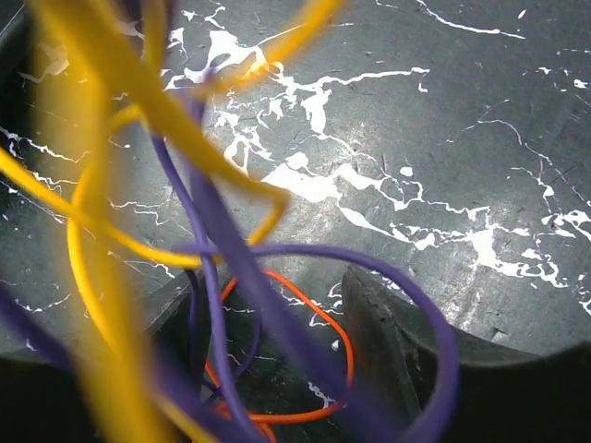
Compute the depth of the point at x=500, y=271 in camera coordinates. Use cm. About 14.7 centimeters.
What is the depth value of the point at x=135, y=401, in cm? The camera is 6.9 centimeters from the point at x=135, y=401.
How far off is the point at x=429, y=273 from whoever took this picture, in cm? Approximately 15.0 centimeters.
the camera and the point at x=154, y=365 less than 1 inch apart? Nope.
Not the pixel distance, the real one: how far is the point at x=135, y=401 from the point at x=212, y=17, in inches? Roughly 6.6 inches in a straight line.
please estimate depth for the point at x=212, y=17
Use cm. It's about 18.0 centimeters away.
